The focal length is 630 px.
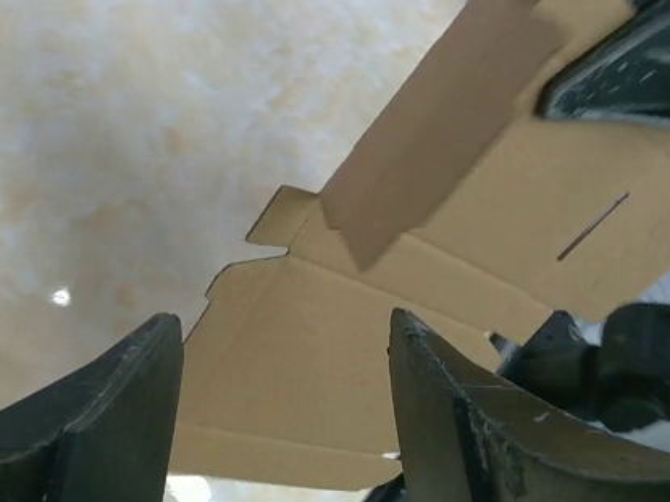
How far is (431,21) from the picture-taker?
25.19 inches

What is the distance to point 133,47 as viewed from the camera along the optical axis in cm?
40.8

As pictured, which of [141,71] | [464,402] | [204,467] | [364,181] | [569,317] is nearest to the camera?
[464,402]

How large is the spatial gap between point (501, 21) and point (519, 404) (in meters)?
0.115

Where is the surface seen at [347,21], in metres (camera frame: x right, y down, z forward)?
(0.011, -0.202, 0.557)

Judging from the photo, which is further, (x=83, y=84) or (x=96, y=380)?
(x=83, y=84)

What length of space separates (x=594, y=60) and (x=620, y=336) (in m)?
0.343

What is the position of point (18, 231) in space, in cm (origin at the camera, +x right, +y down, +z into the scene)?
(-17.4, -1.1, 33.1)

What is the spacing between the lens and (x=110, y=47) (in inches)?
15.60

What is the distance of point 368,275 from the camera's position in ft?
0.779

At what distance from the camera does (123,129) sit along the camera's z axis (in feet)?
1.274

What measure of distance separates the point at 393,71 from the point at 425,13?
10.0cm

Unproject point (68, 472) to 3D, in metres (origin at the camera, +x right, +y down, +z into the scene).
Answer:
(-0.031, 0.026, 0.071)

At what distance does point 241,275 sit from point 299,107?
0.309m

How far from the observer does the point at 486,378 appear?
10.4 centimetres

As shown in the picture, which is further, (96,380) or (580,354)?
(580,354)

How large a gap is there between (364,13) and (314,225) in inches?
16.61

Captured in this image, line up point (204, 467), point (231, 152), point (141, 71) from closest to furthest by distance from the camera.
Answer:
point (204, 467)
point (141, 71)
point (231, 152)

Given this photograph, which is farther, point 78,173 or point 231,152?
point 231,152

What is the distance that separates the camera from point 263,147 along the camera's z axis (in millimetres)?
459

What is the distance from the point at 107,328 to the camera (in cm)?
35.2

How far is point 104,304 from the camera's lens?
353 millimetres

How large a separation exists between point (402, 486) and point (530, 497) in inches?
16.77
